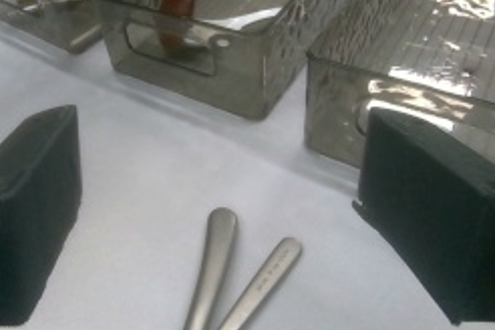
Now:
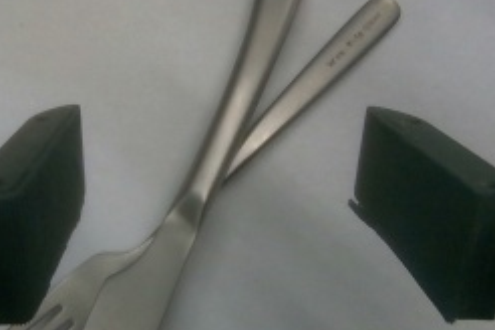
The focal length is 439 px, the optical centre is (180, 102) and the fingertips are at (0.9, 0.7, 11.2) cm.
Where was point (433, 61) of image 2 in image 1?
[331, 278]
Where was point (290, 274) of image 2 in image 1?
out of view
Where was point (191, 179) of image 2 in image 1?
out of view
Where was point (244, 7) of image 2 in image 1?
[198, 253]
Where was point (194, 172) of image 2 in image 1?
out of view
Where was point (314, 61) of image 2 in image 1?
[249, 287]
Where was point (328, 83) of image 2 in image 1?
[260, 303]
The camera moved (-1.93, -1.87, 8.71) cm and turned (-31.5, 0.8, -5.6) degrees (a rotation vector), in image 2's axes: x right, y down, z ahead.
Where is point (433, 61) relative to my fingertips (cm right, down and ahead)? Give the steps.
In image 1: (331, 278)
Lens distortion: small
With the camera's turn undone = (331, 278) rotated by (31.5, -0.8, 5.6) degrees = (309, 40)
Disparity in x = 309 − 433 = -124 px
Pixels from centre = 309 − 180 = 129 px
Depth = (focal length × move right − pixels from centre × move ahead) / disparity = (439 × (-1.93) − 129 × 8.71) / (-124) = (-847.27 − 1123.59) / (-124) = -1970.86 / (-124) = 15.9 cm
Right of the camera = (x − centre x) × depth / focal length = (433 − 180) × 15.9 / 439 = 9.2 cm
Down from the camera = (y − centre y) × depth / focal length = (61 − 102) × 15.9 / 439 = -1.5 cm
Offset = (right, down, depth) − fingertips = (9.2, -1.5, 15.9) − (0.9, 0.7, 11.2) = (8.3, -2.2, 4.7) cm
Between the fingers? no
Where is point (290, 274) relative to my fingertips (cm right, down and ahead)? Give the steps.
In image 1: out of view, so can't triangulate
Depth ≈ 13.8 cm
Right of the camera = (x − centre x) × depth / focal length = (290 − 180) × 13.8 / 439 = 3.5 cm
Down from the camera = (y − centre y) × depth / focal length = (274 − 102) × 13.8 / 439 = 5.4 cm
Offset = (right, down, depth) − fingertips = (3.5, 5.4, 13.8) − (0.9, 0.7, 11.2) = (2.6, 4.7, 2.6) cm
Between the fingers? no
